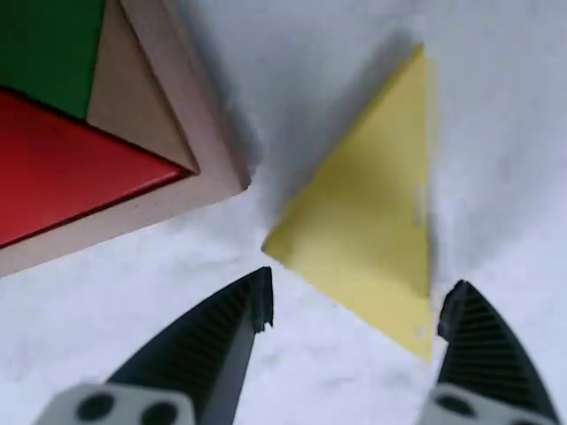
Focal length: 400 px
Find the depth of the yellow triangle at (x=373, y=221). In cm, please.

From the lens, the yellow triangle at (x=373, y=221) is about 12.0 cm away.

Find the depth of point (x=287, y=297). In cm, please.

The depth of point (x=287, y=297) is 14.7 cm.

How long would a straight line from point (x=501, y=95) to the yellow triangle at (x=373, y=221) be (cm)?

Point (x=501, y=95) and the yellow triangle at (x=373, y=221) sit about 4.8 cm from each other.

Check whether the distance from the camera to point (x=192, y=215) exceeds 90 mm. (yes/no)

Yes

